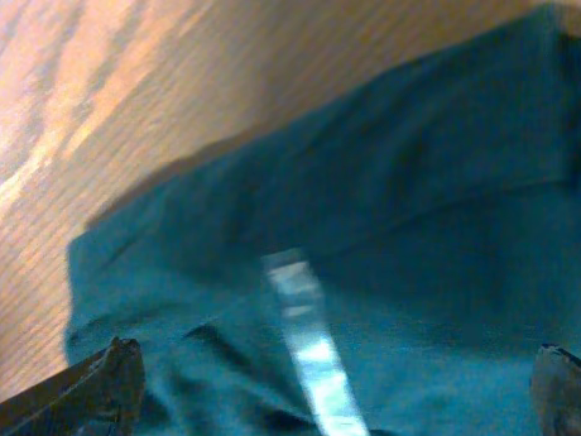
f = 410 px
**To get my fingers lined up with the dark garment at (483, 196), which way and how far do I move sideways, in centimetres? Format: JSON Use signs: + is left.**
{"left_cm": -3.7}

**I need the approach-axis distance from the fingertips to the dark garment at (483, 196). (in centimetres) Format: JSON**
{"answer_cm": 2.7}

